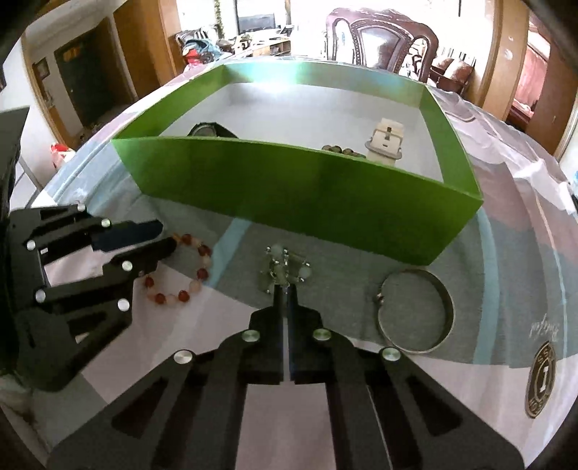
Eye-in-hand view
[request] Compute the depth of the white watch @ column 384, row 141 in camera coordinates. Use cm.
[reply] 13 centimetres
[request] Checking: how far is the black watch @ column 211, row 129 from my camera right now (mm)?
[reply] 212 millimetres
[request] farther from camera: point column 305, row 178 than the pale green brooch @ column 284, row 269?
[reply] no
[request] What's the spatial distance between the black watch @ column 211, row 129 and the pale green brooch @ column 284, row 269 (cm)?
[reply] 17 centimetres
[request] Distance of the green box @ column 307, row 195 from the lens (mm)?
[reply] 122 millimetres
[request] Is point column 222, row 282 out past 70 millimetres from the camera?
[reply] yes
